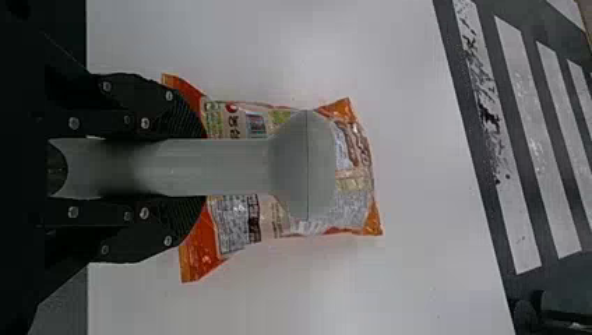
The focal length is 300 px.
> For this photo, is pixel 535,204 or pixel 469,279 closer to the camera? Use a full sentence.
Between pixel 535,204 and pixel 469,279, the one closer to the camera is pixel 469,279.
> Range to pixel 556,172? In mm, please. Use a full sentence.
Along the camera's viewing axis, pixel 556,172 is 2829 mm out.
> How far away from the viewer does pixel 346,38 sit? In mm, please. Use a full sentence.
Seen from the camera, pixel 346,38 lies at a depth of 460 mm.
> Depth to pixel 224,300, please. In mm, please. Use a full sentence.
Pixel 224,300 sits 278 mm from the camera.
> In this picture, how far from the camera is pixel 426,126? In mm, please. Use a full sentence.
Relative to the camera, pixel 426,126 sits at a depth of 515 mm.
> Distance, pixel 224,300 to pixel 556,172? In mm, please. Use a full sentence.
The distance separating pixel 224,300 and pixel 556,172 is roughly 3557 mm.
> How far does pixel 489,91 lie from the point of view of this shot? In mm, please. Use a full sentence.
The distance between the lens and pixel 489,91 is 2449 mm.
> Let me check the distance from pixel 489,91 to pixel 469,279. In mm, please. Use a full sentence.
From pixel 489,91 to pixel 469,279 it is 2470 mm.
